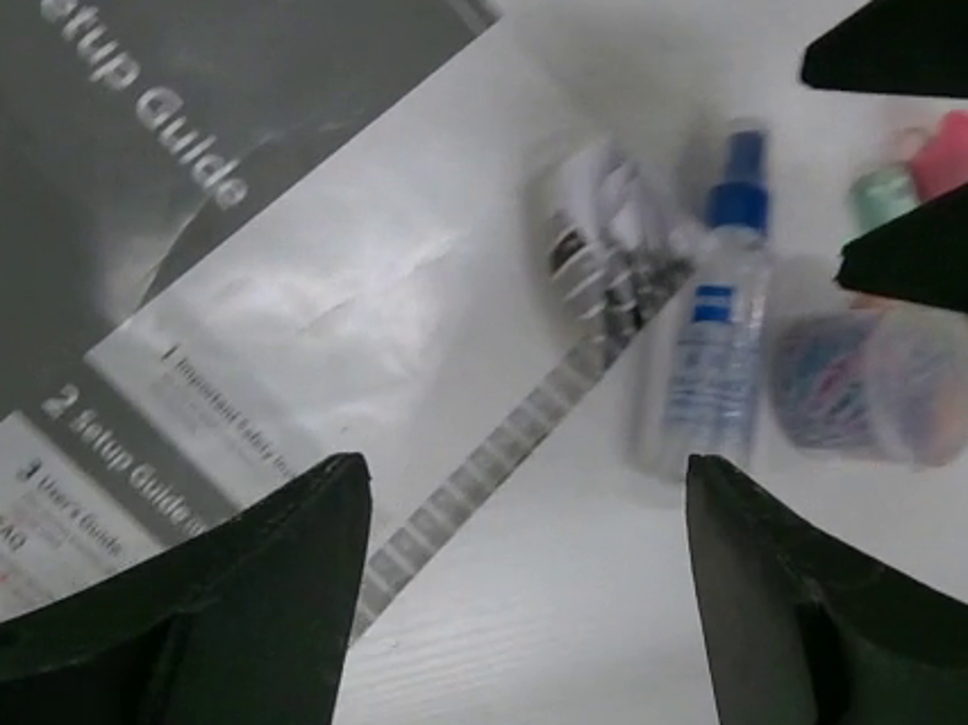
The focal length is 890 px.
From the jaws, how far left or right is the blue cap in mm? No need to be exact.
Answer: My estimate is 71 mm right.
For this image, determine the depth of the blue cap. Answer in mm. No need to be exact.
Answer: Somewhere near 312 mm.
